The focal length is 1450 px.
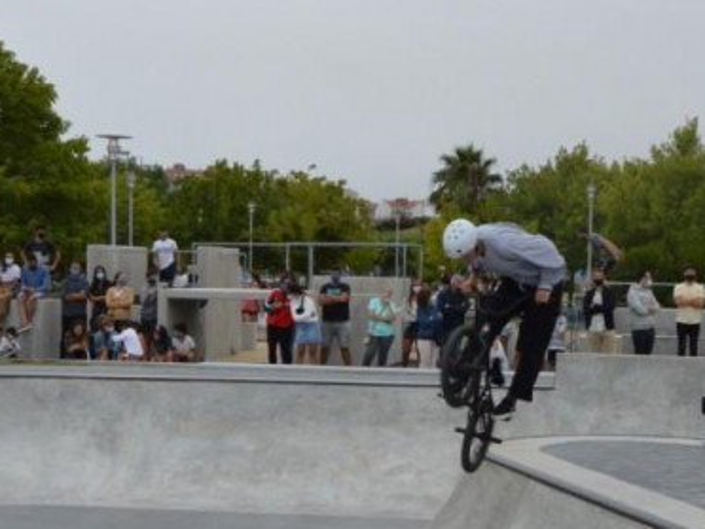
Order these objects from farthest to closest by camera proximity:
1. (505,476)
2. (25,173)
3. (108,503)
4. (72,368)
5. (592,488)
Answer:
(25,173)
(72,368)
(108,503)
(505,476)
(592,488)

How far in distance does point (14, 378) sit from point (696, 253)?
176 ft

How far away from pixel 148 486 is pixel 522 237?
9.62m

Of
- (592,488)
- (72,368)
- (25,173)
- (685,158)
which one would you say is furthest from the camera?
(685,158)

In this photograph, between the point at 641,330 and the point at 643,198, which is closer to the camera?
the point at 641,330

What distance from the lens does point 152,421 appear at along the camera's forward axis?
19.2 meters

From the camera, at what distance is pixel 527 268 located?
9794mm

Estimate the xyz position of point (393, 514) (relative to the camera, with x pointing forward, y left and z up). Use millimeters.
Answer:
(17265, -485, -2990)

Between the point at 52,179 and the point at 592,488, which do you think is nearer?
the point at 592,488

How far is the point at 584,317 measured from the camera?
27734 mm

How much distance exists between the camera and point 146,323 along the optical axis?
2822 centimetres

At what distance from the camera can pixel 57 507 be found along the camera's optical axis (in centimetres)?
1733

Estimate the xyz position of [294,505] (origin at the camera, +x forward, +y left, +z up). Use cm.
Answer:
(1758, 70, -291)

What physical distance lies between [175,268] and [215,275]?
2.00m

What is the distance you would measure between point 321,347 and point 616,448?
12.1 m

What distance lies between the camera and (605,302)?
2520 centimetres

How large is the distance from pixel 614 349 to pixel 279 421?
30.4 feet

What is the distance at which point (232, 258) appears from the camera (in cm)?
3366

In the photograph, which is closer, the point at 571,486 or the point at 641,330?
the point at 571,486

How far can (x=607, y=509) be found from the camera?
8950 mm

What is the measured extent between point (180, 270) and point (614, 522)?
99.7ft

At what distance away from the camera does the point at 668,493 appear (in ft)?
33.8

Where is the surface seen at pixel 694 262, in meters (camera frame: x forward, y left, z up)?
(61.41, -14.64, 0.10)
